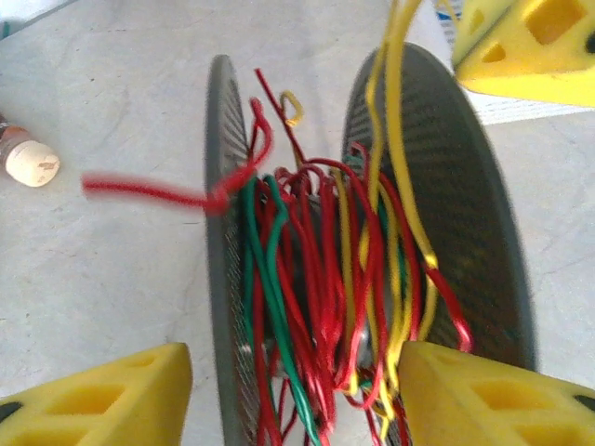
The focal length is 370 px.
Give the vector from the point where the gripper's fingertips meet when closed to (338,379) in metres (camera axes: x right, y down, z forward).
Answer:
(0.015, 0.017, 0.030)

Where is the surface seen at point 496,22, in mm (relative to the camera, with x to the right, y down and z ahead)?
(51, -51, 91)

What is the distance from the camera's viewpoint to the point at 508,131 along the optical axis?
0.31 metres

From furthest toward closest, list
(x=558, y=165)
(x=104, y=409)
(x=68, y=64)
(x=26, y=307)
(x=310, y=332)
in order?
(x=68, y=64) → (x=558, y=165) → (x=26, y=307) → (x=310, y=332) → (x=104, y=409)

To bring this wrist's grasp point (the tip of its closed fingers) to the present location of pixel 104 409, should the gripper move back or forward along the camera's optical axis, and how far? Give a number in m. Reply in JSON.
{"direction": "back", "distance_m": 0.021}

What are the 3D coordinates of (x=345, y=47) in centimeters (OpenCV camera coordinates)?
(4.9, -16.3, 33.6)

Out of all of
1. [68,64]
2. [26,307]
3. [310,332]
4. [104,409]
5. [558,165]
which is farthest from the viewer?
[68,64]

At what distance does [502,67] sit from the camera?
3.62 inches

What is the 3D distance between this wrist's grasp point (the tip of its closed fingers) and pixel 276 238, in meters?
0.04

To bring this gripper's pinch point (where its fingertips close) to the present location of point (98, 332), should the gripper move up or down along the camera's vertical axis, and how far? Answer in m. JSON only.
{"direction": "down", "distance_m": 0.042}

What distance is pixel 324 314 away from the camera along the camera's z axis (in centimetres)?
11.7

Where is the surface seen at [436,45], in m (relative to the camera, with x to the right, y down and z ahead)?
(0.131, -0.162, 0.329)

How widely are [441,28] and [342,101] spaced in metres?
0.12

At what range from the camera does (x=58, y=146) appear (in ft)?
0.98

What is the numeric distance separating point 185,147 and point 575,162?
0.33 m

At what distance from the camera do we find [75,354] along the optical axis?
25.3 centimetres

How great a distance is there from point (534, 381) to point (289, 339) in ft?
0.22

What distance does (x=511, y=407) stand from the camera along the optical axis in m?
0.07

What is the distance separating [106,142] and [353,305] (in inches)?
10.62

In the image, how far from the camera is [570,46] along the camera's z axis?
0.08 meters

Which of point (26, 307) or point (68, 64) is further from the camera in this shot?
point (68, 64)

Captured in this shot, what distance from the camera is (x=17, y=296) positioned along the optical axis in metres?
0.26

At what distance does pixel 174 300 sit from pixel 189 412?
7.6cm

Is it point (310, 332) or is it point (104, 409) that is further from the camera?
point (310, 332)

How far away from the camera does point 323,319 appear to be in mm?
117

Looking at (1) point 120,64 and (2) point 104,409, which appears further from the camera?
(1) point 120,64
